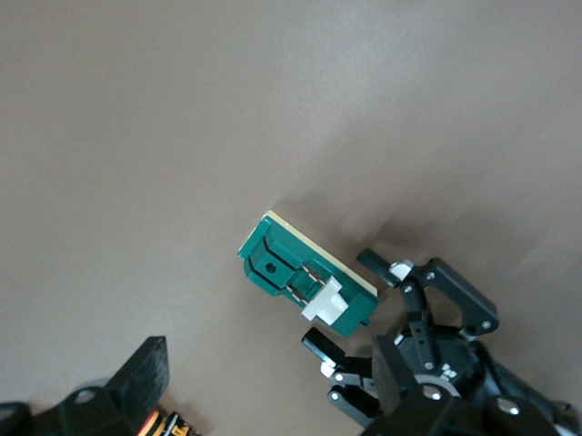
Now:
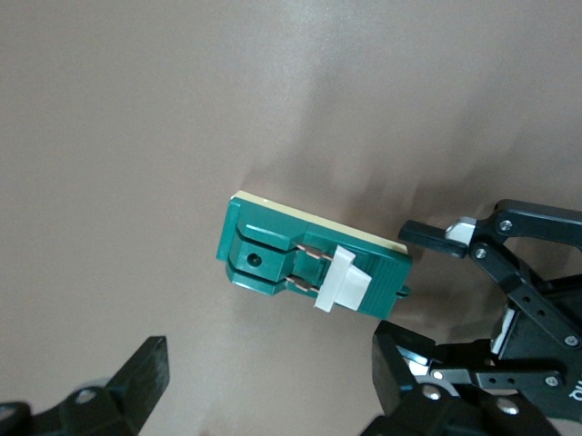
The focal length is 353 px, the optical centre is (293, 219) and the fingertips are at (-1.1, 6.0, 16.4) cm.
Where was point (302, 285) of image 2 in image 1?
[297, 296]
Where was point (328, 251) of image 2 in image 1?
[323, 277]
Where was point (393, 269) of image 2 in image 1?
[363, 304]
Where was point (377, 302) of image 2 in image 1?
[346, 324]
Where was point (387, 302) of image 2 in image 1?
[353, 326]
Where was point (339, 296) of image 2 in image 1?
[321, 312]
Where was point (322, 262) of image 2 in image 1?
[316, 284]
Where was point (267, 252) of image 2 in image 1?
[282, 266]
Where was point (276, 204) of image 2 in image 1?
[295, 230]
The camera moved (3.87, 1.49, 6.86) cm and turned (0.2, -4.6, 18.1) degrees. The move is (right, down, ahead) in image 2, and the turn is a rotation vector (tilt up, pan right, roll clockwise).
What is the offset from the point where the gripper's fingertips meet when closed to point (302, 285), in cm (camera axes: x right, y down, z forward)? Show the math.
In image 1: (297, 296)
Lens distortion: small
With the camera's turn undone = (297, 296) rotated by (-0.2, 4.6, -18.1) degrees = (349, 288)
Shift in x = 349 − 302 = 47 px
Pixels from centre = 349 − 293 = 56 px
Depth = (focal length × move right − pixels from centre × move ahead) / shift = (353 × 3.87 − 56 × 6.86) / 47 = (1366.11 − 384.16) / 47 = 981.95 / 47 = 20.9 cm
Right of the camera = (x − centre x) × depth / focal length = (302 − 293) × 20.9 / 353 = 0.5 cm
Down from the camera = (y − centre y) × depth / focal length = (285 − 219) × 20.9 / 353 = 3.9 cm
From the fingertips = (right, down, depth) − fingertips = (0.5, 3.9, 20.9) − (-1.1, 6.0, 16.4) = (1.6, -2.1, 4.5) cm
Would the fingertips close on that exact spot? no
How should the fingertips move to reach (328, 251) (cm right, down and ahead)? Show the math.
In image 1: (323, 277)
Lens distortion: small
With the camera's turn undone = (323, 277) rotated by (-0.2, 4.6, -18.1) degrees = (368, 262)
Shift in x = 368 − 328 = 40 px
Pixels from centre = 368 − 293 = 75 px
Depth = (focal length × move right − pixels from centre × move ahead) / shift = (353 × 3.87 − 75 × 6.86) / 40 = (1366.11 − 514.5) / 40 = 851.61 / 40 = 21.3 cm
Right of the camera = (x − centre x) × depth / focal length = (328 − 293) × 21.3 / 353 = 2.1 cm
Down from the camera = (y − centre y) × depth / focal length = (251 − 219) × 21.3 / 353 = 1.9 cm
From the fingertips = (right, down, depth) − fingertips = (2.1, 1.9, 21.3) − (-1.1, 6.0, 16.4) = (3.2, -4.1, 4.9) cm
Would the fingertips close on that exact spot? no
